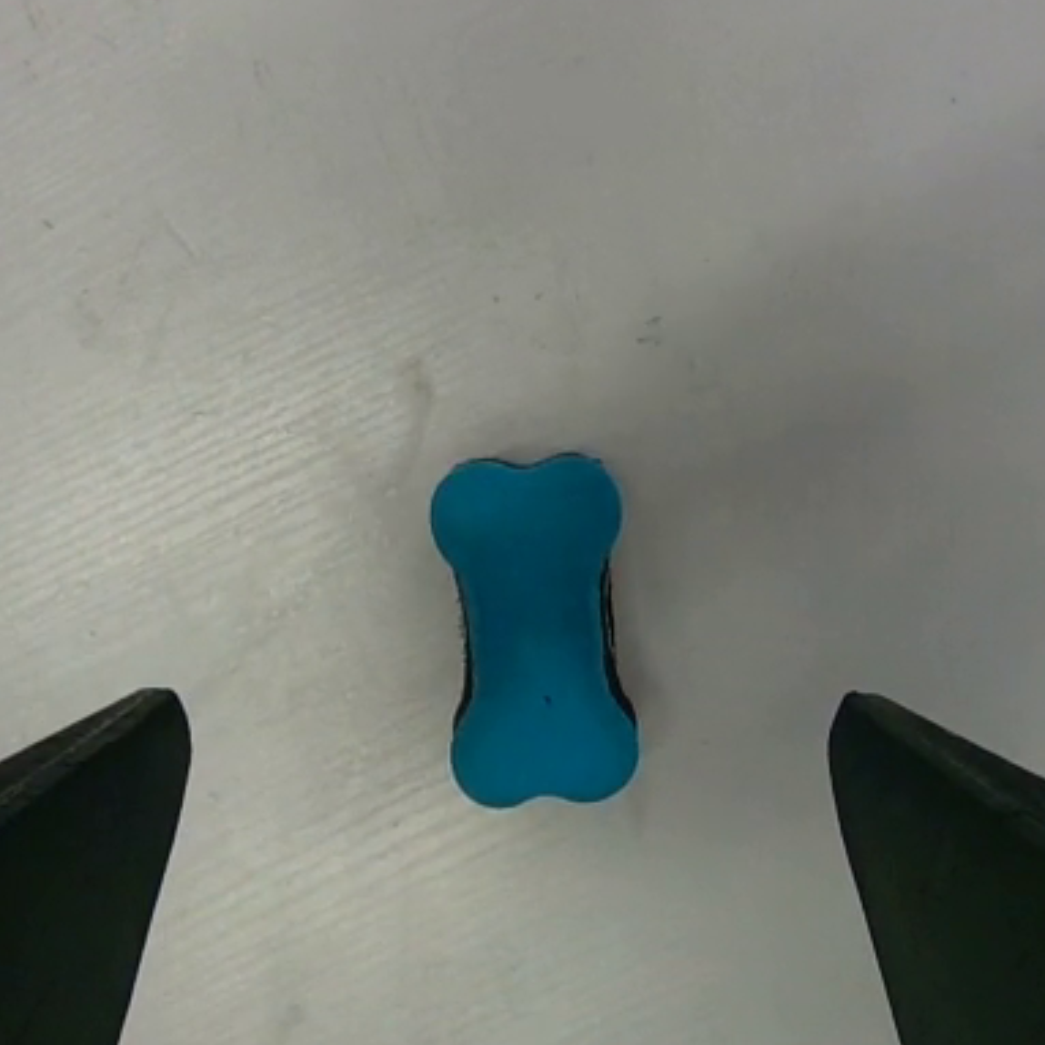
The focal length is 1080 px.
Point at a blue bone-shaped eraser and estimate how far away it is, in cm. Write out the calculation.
Location: (533, 628)
Edge pixels: (521, 464), (546, 796)
Span in the image = sqrt((546 - 521)**2 + (796 - 464)**2) = 333 px
Actual span ~ 6.9 cm
Depth = focal length * actual span / span in the image = 1080 * 6.9 / 333 = 22.4 cm
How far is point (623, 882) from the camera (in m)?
0.251
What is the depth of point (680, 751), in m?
0.246
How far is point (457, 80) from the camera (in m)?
0.225
